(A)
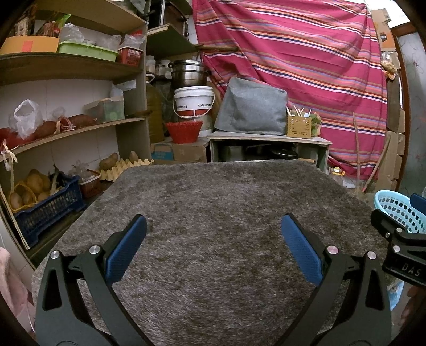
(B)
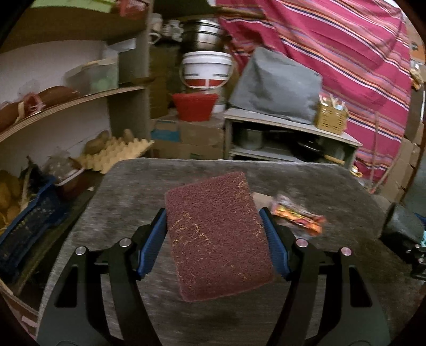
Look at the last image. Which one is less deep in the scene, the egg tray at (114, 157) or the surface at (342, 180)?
When the egg tray at (114, 157) and the surface at (342, 180) are compared by distance to the camera, the closer is the surface at (342, 180).
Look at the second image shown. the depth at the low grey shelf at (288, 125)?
The z-distance from the camera to the low grey shelf at (288, 125) is 0.682 m.
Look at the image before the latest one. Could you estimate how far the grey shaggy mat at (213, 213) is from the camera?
From where the picture was taken, the grey shaggy mat at (213, 213) is about 0.328 m away.
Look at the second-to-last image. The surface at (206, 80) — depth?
The scene depth at the surface at (206, 80) is 1.113 m.
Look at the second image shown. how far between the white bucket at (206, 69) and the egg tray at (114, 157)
The 3D distance between the white bucket at (206, 69) and the egg tray at (114, 157) comes to 0.638 m.
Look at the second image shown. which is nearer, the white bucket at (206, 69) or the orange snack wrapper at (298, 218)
Of the white bucket at (206, 69) and the orange snack wrapper at (298, 218), nearest the camera position is the orange snack wrapper.
